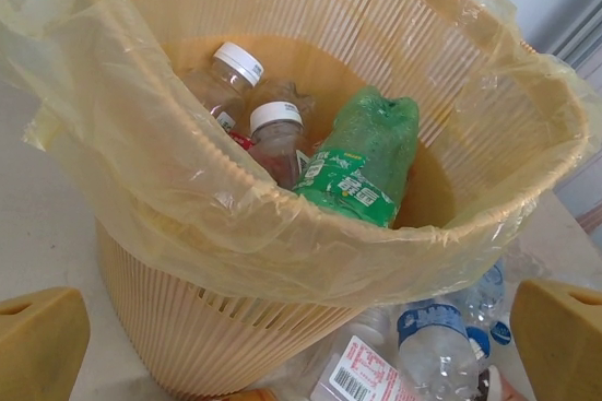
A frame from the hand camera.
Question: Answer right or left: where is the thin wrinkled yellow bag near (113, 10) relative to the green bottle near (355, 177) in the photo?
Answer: left

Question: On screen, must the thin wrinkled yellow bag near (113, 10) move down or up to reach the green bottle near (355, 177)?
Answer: down

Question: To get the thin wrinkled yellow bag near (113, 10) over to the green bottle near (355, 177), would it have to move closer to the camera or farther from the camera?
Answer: farther

